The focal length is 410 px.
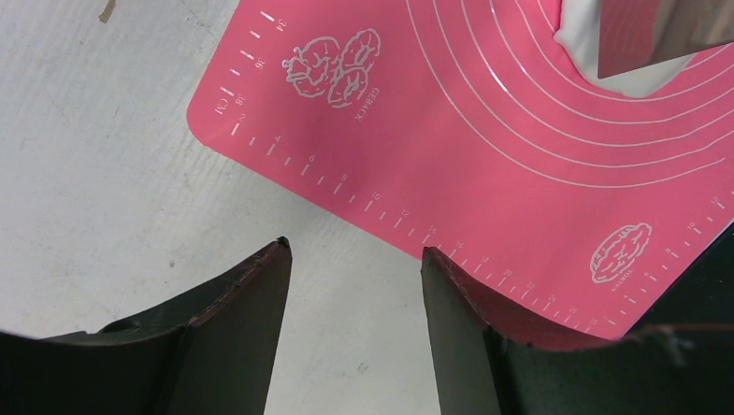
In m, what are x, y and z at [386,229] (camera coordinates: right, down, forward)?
(0.011, 0.012, 0.224)

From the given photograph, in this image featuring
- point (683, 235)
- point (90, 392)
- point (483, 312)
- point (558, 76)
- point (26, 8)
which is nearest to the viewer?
point (90, 392)

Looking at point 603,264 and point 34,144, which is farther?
point 603,264

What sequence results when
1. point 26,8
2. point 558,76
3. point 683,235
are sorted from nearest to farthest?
point 26,8 < point 558,76 < point 683,235

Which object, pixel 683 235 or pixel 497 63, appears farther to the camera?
pixel 683 235

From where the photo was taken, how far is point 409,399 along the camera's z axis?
10.72 inches

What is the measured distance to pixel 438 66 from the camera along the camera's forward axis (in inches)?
7.69

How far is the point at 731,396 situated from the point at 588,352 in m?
0.012

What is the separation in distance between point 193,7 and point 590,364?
196 millimetres

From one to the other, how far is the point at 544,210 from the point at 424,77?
104 millimetres

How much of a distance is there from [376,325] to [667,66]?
0.691 ft

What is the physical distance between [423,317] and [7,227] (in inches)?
8.93

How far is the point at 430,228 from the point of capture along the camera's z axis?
0.227 m

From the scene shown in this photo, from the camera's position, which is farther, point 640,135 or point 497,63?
point 640,135

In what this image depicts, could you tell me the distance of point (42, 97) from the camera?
18.0cm

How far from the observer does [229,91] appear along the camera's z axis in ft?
0.619

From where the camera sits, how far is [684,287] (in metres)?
0.264

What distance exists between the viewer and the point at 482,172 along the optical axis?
0.218 meters

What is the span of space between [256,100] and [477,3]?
0.370 feet

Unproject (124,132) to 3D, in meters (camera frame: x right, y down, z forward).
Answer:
(-0.114, -0.036, 0.190)

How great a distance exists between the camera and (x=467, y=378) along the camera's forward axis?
0.079 m

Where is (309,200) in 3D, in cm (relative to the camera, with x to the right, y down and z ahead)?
(-3.0, -0.4, 21.3)

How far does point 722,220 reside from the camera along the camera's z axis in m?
0.248
